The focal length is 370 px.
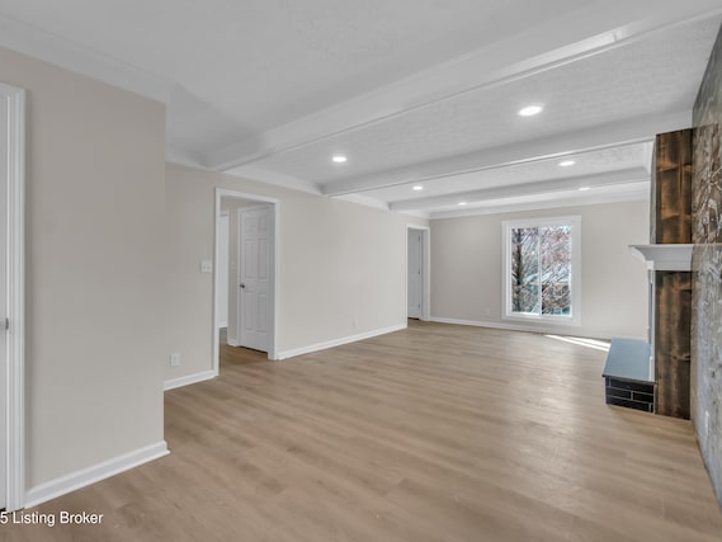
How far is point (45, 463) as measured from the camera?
1963 millimetres

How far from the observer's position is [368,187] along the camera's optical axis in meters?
4.84

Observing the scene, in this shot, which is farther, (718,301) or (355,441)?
(355,441)

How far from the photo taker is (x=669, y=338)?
9.40 ft

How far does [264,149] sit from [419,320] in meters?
5.66

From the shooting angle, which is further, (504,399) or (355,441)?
(504,399)

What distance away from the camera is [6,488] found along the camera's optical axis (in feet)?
6.08

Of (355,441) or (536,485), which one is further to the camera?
(355,441)

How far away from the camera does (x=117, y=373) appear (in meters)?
2.22

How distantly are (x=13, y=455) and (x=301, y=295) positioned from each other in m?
3.37

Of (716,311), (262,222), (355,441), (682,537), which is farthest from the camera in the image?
(262,222)

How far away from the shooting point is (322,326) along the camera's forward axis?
5.39 m

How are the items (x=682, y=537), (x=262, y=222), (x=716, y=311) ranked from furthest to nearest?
1. (x=262, y=222)
2. (x=716, y=311)
3. (x=682, y=537)

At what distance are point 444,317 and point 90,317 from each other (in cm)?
667

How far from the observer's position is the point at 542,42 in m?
1.80

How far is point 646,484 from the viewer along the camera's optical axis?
2.01 meters

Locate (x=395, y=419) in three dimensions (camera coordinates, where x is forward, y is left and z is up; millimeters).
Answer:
(2915, -272, -1168)

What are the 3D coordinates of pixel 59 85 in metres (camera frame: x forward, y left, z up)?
(2.00, 1.60, 0.98)

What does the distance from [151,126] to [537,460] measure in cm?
318

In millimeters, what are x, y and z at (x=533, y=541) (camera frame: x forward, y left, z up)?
(1611, -757, -1183)

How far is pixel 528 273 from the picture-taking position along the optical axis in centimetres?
682

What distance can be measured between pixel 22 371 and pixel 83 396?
330mm

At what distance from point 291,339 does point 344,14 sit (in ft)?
12.7
